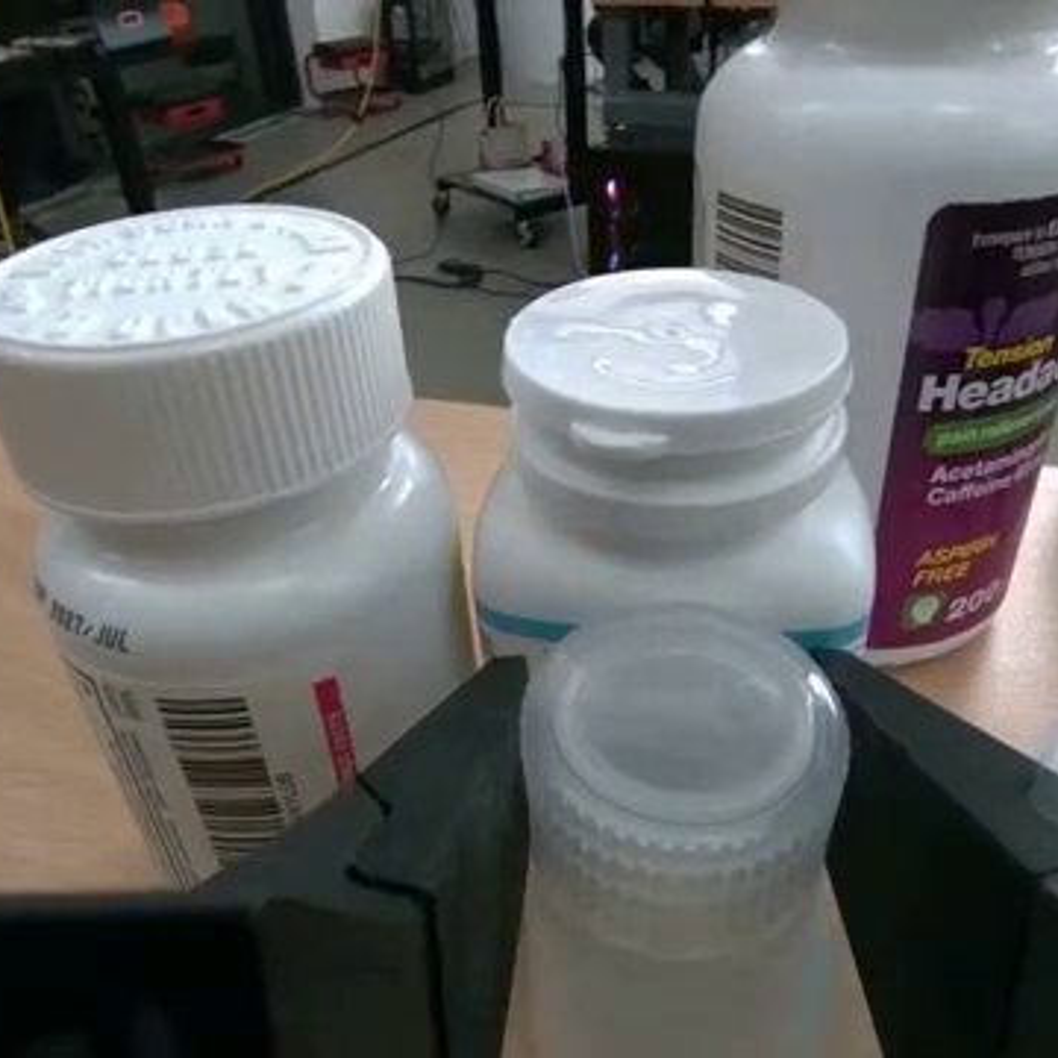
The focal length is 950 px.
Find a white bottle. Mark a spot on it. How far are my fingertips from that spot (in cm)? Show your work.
Where the fingertips would meet: at (680, 691), depth: about 10.9 cm
White bottle: at (186, 339), depth: about 8.5 cm
Forward = object depth - fingertip depth = 8.5 - 10.9 = -2.4 cm
Right of the fingertips: about -4.6 cm
Down from the fingertips: about -3.5 cm
Straight-line distance = sqrt(forward^2 + right^2 + down^2) = sqrt((-2.4)^2 + (-4.6)^2 + (-3.5)^2) = 6.3 cm
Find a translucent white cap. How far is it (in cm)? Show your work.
Position in the image: (680, 709)
Edge pixels: (686, 606), (686, 956)
Span in the image = 956 - 606 = 350 px
Physical span: about 3.4 cm
Distance from the camera = focal length * physical span / span in the image = 950 * 3.4 / 350 = 9.2 cm
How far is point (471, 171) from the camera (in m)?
3.473
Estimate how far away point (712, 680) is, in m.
0.094
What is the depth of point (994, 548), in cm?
16.2
